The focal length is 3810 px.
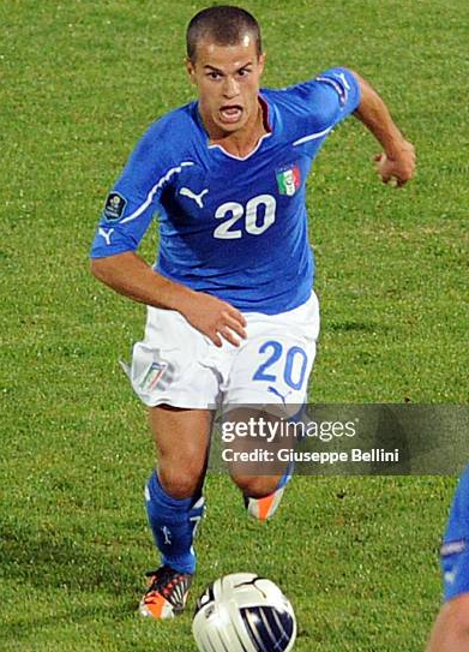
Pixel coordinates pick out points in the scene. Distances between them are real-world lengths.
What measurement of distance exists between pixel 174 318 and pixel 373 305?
324 inches

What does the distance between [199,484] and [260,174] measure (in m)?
1.35

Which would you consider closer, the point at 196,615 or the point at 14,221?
the point at 196,615

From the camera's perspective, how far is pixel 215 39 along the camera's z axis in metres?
15.4

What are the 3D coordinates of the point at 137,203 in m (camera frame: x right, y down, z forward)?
(-0.39, -0.49, 15.37)

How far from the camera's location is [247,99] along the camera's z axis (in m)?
15.5

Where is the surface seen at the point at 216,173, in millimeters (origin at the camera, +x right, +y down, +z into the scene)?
(-74, -629, 15741)

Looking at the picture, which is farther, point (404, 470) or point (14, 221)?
point (14, 221)

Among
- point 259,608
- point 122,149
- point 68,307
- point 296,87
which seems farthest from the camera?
point 122,149

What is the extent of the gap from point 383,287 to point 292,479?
6290mm

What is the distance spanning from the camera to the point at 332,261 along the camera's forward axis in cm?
2622

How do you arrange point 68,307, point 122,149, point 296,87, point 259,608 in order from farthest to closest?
point 122,149, point 68,307, point 296,87, point 259,608

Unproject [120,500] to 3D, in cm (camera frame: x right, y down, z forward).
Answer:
(-56, 85, 1860)

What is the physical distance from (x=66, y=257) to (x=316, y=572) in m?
9.95

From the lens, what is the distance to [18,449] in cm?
2000

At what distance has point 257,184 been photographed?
1592 cm

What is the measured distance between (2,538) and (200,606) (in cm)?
344

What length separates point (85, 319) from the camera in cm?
2410

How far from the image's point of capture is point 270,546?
17346 mm

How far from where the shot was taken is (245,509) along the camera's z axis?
18283 mm

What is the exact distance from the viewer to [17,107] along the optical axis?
110 feet

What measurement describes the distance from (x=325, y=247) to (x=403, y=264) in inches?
34.3
